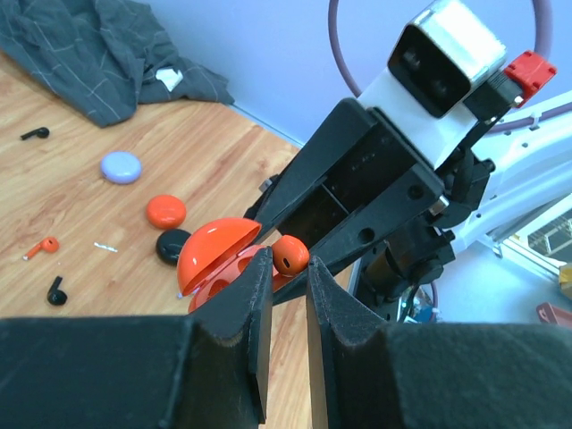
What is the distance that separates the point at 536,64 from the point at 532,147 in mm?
171

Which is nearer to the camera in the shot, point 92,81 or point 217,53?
point 92,81

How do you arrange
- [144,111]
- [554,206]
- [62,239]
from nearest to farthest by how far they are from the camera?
[62,239]
[144,111]
[554,206]

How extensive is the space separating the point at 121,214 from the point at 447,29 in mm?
408

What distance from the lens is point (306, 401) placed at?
0.380 meters

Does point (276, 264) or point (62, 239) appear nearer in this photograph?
point (276, 264)

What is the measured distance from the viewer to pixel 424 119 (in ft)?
0.611

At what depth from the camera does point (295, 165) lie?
18.5cm

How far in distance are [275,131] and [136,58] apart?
300 millimetres

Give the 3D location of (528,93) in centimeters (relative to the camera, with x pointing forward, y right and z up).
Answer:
(15.9, 11.0, 5.7)

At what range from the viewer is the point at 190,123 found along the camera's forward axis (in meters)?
0.598

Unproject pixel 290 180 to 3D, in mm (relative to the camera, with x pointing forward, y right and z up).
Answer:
(184, -1, 19)

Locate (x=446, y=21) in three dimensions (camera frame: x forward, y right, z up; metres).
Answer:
(0.147, 0.066, 0.084)

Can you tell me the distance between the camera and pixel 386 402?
33mm

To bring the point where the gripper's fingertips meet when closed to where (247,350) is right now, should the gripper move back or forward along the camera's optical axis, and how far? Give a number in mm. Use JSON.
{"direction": "back", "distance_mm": 88}

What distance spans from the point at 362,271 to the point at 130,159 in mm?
364

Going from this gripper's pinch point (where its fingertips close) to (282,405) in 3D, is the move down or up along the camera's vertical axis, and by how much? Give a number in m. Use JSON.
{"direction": "down", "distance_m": 0.181}

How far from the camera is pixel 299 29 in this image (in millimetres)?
629

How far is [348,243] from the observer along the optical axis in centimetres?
18.1

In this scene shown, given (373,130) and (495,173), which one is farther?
(495,173)

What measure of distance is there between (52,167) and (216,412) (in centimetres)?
49.0

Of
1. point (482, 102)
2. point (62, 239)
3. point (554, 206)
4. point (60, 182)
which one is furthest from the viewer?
point (554, 206)

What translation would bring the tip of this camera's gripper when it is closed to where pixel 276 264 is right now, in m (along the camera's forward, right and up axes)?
(-0.007, -0.005, -0.001)

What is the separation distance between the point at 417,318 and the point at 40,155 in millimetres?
565

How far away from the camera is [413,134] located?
0.625 ft

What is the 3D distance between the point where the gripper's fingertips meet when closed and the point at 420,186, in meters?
0.078

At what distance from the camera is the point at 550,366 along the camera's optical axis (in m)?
0.031
